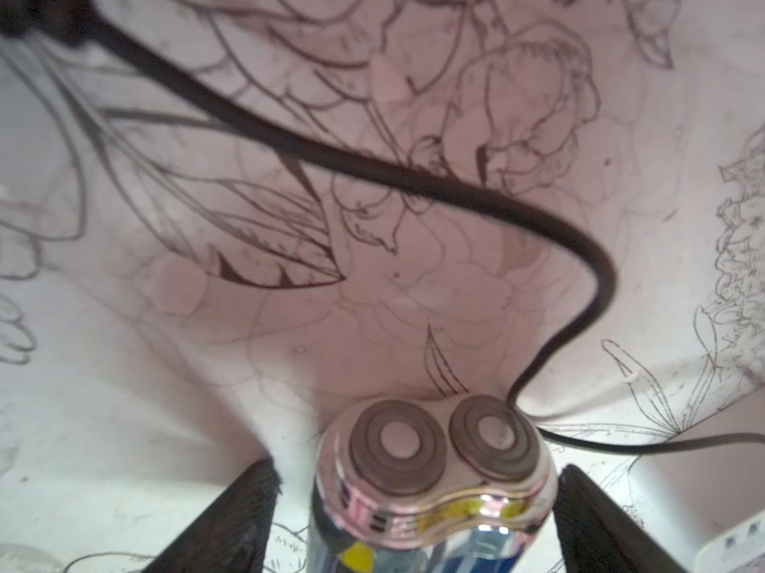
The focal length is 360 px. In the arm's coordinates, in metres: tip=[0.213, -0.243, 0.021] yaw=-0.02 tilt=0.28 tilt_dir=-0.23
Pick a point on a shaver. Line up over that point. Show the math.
Shaver: pixel (437, 449)
Going straight down, the gripper lands at: (418, 484)
Offset right in the image ≈ 0.003 m
Offset up in the image ≈ 0.023 m
Image right, in the arm's axes = (cos(yaw), sin(yaw)) = (cos(-0.02), sin(-0.02)) = (1.000, -0.020)
Image up, in the arm's axes = (-sin(yaw), cos(yaw)) = (0.020, 1.000)
Move = offset right × image right + offset up × image up = 0.003 × (1.000, -0.020) + 0.023 × (0.020, 1.000) = (0.003, 0.023) m
New position = tip + move = (0.213, -0.243) + (0.003, 0.023) = (0.216, -0.220) m
Distance to move = √(0.003² + 0.023²) = 0.023 m
Lined up before moving (within 0.02 m)? 0.023 ≥ 0.02, so no
